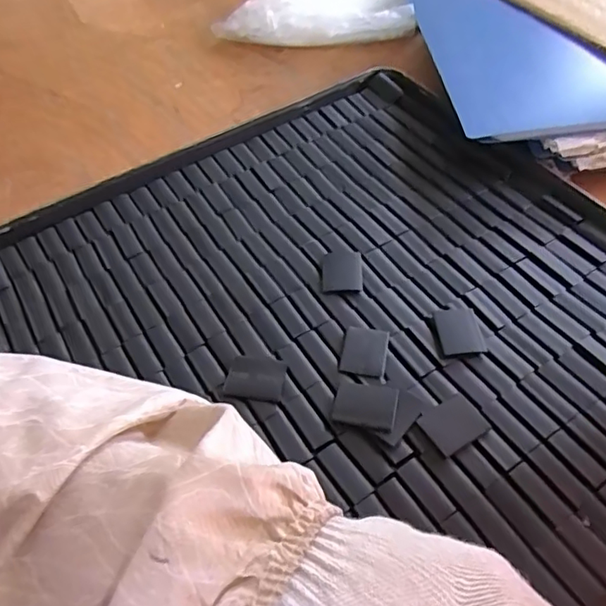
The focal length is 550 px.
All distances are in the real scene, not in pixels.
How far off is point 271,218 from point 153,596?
0.902ft

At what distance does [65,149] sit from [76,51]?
0.587 feet

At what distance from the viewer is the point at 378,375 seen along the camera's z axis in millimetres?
319

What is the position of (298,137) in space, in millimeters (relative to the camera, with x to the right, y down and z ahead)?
(-4, -139, 463)

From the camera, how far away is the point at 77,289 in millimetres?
377

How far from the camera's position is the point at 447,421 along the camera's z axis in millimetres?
300

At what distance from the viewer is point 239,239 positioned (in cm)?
40.0

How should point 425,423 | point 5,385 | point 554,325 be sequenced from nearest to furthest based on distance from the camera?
1. point 5,385
2. point 425,423
3. point 554,325

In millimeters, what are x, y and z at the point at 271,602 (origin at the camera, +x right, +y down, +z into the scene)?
(-10, 99, 182)

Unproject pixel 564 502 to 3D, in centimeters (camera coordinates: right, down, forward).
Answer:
(13.1, 9.9, 27.5)

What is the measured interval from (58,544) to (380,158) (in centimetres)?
34.4

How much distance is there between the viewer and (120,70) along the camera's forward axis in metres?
0.598

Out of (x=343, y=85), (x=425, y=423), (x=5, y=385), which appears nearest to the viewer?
(x=5, y=385)

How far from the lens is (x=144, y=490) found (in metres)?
0.220

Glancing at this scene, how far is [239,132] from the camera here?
460mm

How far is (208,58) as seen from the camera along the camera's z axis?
0.579 meters

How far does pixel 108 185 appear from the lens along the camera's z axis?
0.431 m

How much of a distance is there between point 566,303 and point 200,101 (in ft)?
1.233

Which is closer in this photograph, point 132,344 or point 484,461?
point 484,461

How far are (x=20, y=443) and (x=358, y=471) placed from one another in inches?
6.37

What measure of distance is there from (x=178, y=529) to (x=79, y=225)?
29.7cm

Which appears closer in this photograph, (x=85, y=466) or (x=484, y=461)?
(x=85, y=466)

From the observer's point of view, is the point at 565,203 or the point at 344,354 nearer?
the point at 344,354
